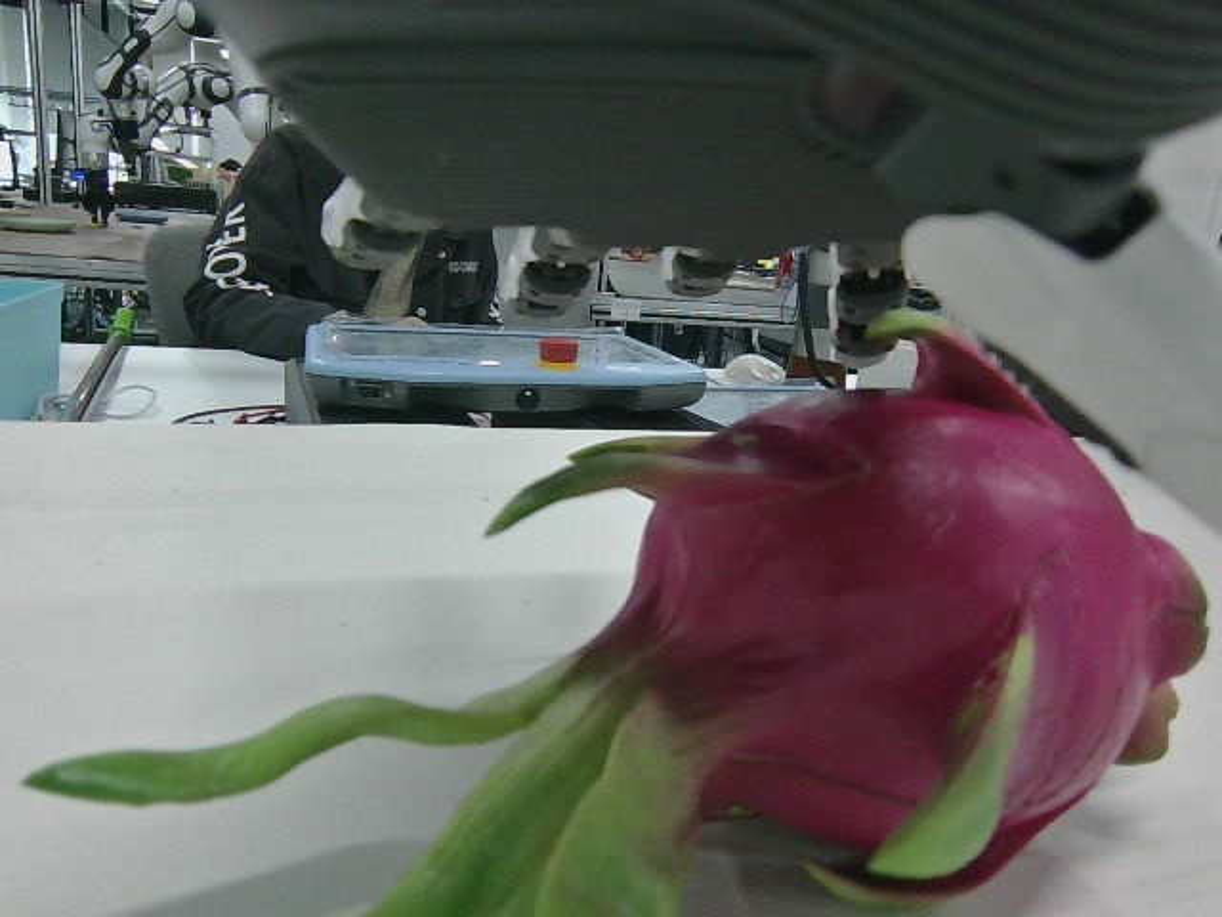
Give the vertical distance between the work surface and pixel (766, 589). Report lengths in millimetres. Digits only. 71
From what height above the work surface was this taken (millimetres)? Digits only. 134
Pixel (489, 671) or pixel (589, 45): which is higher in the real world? pixel (589, 45)
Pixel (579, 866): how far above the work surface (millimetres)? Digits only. 38
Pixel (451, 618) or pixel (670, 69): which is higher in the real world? pixel (670, 69)
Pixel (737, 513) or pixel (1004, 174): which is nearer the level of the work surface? pixel (737, 513)
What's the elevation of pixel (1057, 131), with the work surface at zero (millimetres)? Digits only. 143
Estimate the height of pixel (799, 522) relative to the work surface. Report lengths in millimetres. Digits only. 83
